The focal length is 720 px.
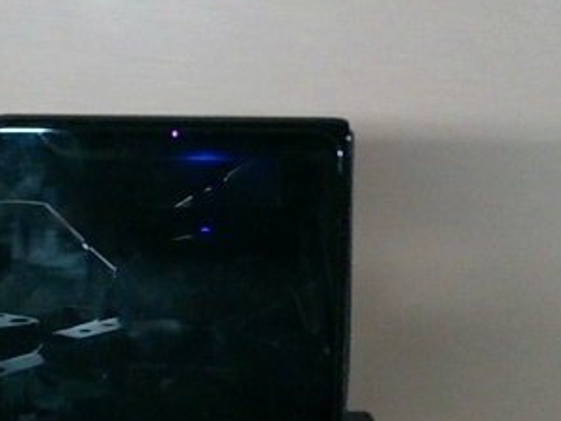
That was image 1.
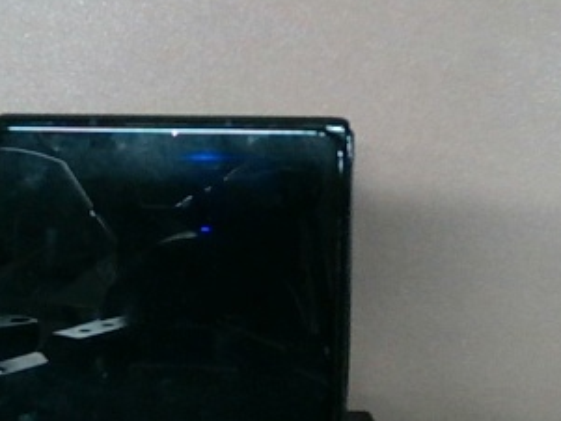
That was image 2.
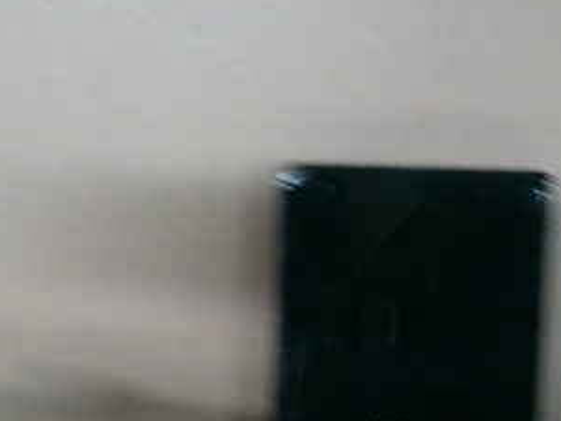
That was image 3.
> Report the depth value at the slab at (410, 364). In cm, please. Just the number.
18.1
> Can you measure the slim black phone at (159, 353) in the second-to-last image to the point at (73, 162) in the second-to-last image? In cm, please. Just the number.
3.7
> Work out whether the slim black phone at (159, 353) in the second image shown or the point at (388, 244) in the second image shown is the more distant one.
point at (388, 244) in the second image shown
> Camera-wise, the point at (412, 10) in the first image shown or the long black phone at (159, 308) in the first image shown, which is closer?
long black phone at (159, 308) in the first image shown
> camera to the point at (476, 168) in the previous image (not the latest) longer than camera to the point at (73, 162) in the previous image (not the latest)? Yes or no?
Yes.
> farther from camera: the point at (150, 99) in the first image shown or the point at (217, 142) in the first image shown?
point at (150, 99) in the first image shown
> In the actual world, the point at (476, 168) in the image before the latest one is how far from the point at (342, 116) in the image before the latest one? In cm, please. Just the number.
3.3
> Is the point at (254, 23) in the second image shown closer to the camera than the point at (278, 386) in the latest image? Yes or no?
Yes.
